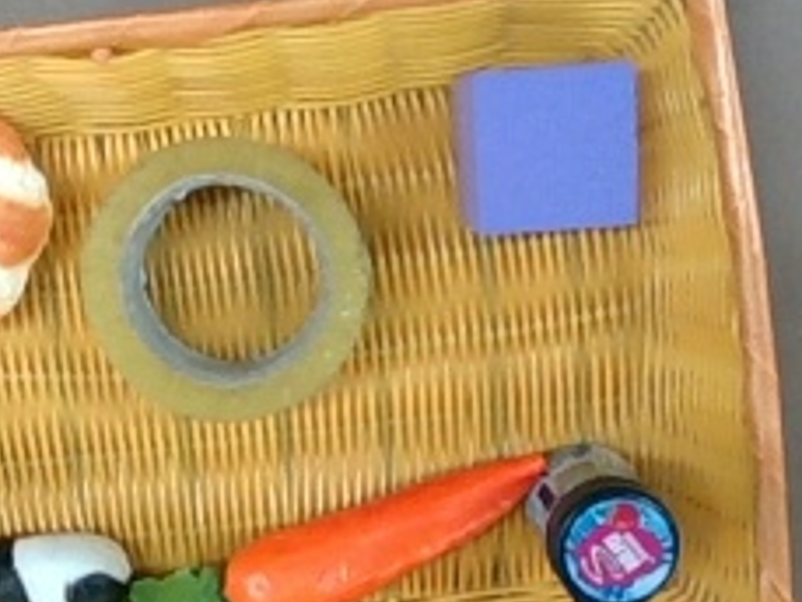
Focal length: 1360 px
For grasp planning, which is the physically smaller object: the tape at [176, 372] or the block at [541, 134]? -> the block
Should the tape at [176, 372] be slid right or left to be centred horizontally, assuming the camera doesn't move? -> right
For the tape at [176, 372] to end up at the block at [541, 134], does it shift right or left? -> right
